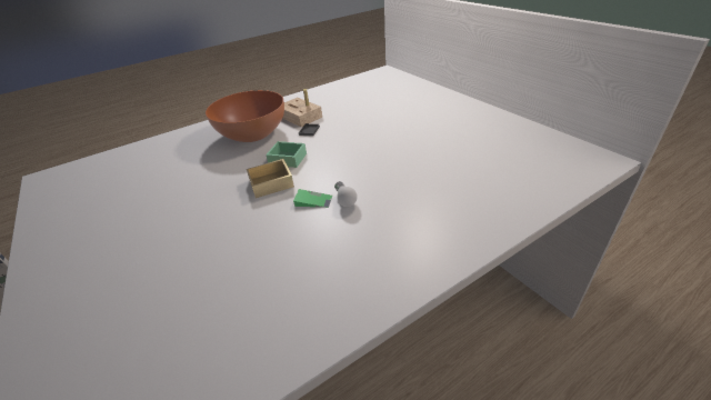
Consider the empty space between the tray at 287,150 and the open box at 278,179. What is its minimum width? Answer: about 0.017 metres
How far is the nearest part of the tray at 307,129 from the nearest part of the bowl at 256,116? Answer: about 0.068 metres
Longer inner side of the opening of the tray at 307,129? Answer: about 0.064 metres
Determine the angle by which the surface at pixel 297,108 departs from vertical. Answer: about 87°
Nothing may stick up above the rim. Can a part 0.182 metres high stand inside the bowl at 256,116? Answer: no
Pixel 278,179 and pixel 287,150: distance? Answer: about 0.204 metres
